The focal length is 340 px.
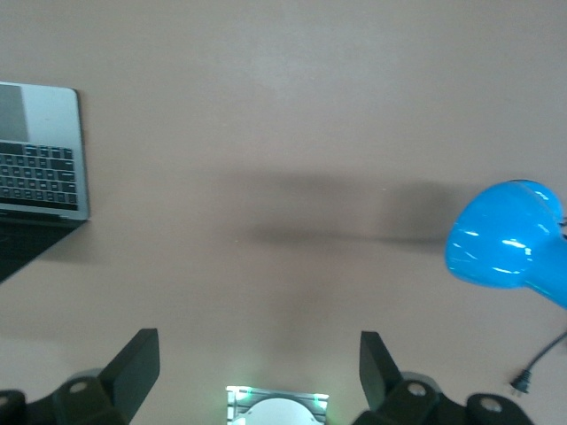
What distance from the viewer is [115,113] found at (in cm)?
52.6

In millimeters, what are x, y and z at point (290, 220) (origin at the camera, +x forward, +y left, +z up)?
(563, -7, -11)

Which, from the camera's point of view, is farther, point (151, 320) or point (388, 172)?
point (151, 320)

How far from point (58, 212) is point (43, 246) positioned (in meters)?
0.10

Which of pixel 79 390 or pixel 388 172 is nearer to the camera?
pixel 79 390

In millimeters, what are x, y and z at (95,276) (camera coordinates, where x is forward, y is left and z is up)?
(614, 344, -113)

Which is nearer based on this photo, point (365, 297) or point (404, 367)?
point (365, 297)

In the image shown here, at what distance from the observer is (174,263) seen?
23.53 inches

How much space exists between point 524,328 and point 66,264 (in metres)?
0.82

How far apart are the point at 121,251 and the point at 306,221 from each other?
32.8cm

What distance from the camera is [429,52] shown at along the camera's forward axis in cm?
47.8

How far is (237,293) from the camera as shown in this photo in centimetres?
60.9

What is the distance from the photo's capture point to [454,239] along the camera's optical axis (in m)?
0.34

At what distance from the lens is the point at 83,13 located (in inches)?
19.17

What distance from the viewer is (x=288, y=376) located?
658 millimetres

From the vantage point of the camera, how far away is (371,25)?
0.47 metres

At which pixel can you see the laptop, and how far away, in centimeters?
(43,159), 54.6 centimeters

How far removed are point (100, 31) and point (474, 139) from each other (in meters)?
0.57
